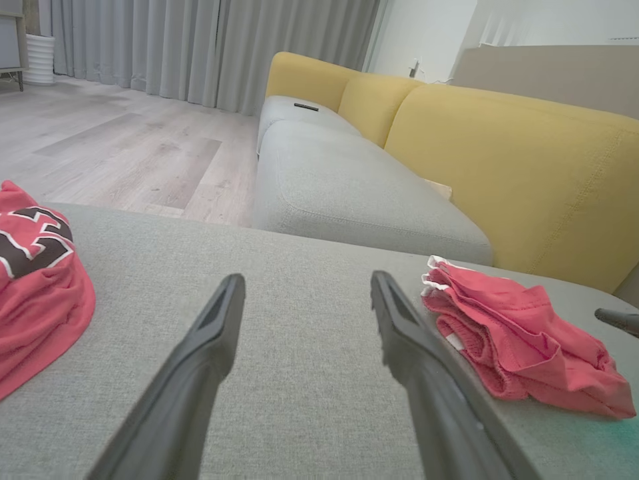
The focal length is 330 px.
<question>Which of these is closer to the viewer: the surface at x=81, y=151 or the yellow-backed sofa near x=532, y=167?</question>
<answer>the yellow-backed sofa near x=532, y=167</answer>
<question>How far away does the surface at x=287, y=152 sit from the point where this was shot?</question>
<answer>around 101 centimeters</answer>
<question>Need depth of the surface at x=324, y=224 from the camera.</question>
<answer>around 69 centimeters</answer>
<question>Can you tell how far the surface at x=634, y=411 is from the camera?</question>
<answer>around 28 centimeters</answer>
<question>The yellow-backed sofa near x=532, y=167 and the surface at x=287, y=152: distance?</question>
<answer>around 65 centimeters</answer>
<question>Give me the range from the camera to the surface at x=546, y=166.</question>
<answer>around 77 centimeters</answer>
